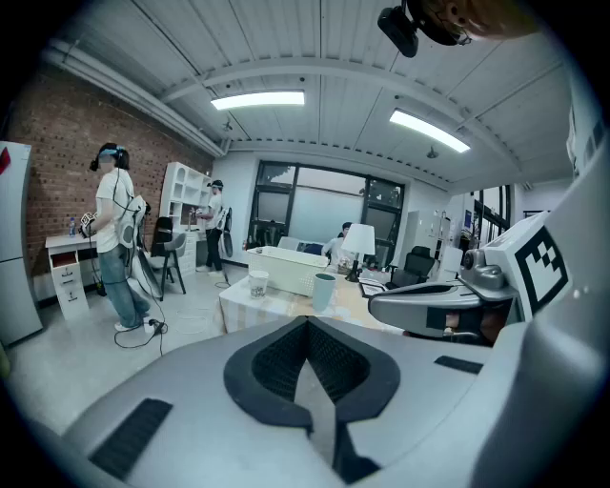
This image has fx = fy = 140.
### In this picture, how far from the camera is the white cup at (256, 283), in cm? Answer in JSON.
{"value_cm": 47.9}

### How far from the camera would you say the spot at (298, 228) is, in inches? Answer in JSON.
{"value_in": 128.4}

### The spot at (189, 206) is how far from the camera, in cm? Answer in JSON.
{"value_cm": 243.0}

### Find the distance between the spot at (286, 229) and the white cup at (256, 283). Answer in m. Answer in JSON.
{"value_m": 2.830}

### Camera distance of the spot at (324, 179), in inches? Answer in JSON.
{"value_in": 122.9}

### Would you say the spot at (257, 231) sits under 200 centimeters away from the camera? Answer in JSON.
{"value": false}

